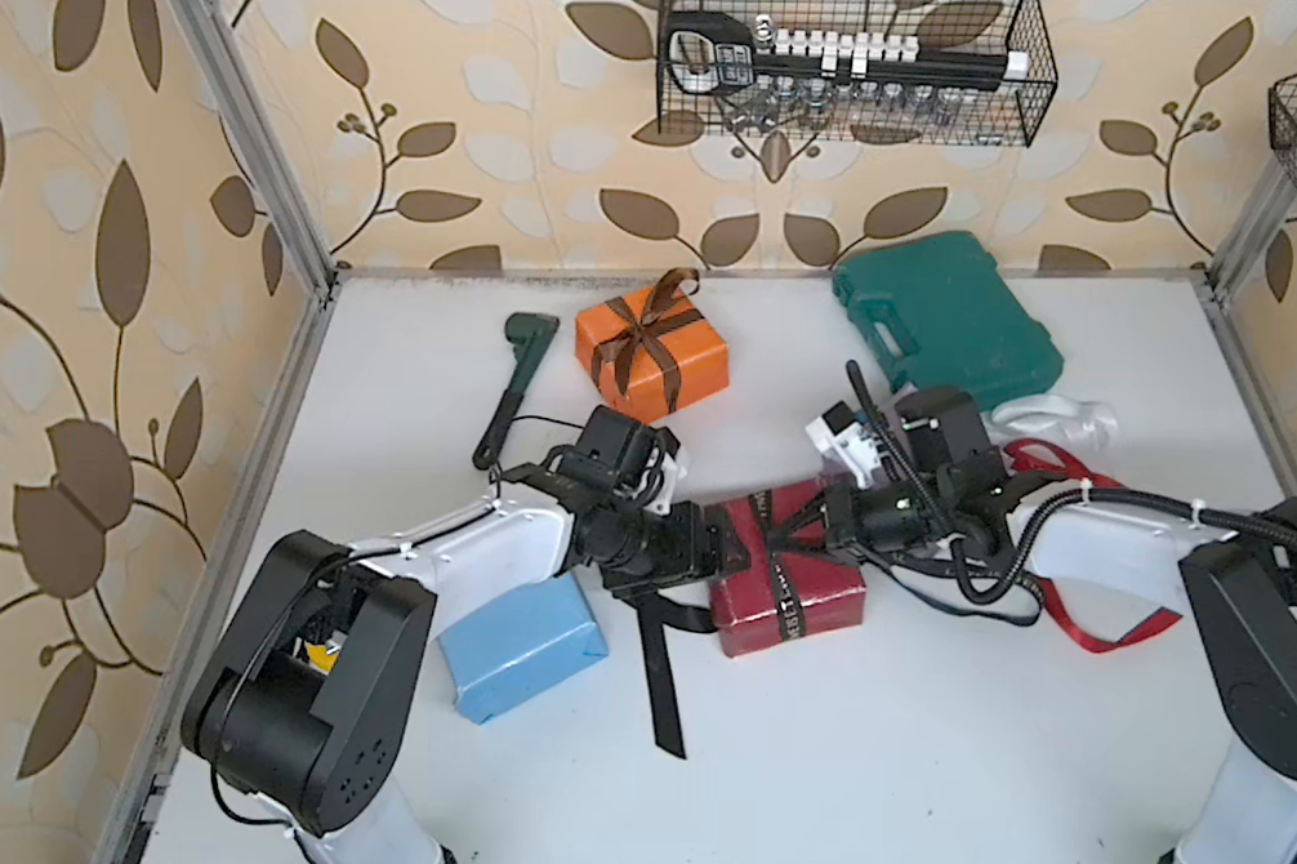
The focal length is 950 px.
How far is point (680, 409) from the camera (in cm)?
108.0
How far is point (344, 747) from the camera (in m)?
0.459
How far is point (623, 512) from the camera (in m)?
0.784
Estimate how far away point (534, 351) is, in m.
1.134
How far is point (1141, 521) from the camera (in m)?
0.592
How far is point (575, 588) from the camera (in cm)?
88.2
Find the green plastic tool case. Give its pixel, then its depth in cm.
(937, 310), 113.2 cm
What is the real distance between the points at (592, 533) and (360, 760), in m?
0.245
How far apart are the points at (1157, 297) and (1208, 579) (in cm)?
79.4
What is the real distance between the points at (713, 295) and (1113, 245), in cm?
52.0
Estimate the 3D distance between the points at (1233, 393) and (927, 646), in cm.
51.1
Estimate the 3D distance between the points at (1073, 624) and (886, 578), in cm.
18.2
